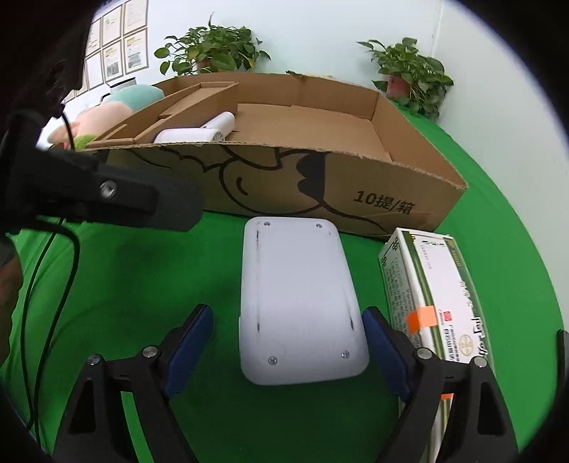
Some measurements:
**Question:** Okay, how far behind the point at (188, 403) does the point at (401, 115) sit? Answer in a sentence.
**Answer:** The point at (401, 115) is 144 millimetres farther back.

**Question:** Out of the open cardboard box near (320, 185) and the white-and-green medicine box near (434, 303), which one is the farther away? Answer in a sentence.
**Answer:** It would be the open cardboard box.

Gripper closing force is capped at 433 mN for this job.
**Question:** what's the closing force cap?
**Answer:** 433 mN

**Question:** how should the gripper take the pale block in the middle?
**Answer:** Close the jaws evenly on its left and right sides, keeping clear of the carton on its right.

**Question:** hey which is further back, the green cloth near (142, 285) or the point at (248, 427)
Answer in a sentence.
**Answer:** The green cloth near (142, 285) is more distant.

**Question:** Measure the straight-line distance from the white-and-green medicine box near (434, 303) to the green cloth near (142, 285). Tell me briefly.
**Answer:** About 184 millimetres, straight-line.

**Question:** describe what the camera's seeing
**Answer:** Dark gripper fingers reach toward a pale rounded block on a green surface, with a printed carton to the right, an open cardboard box behind and potted plants in the background.

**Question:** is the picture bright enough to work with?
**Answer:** Yes, it's evenly lit and bright, though the corners are dark.

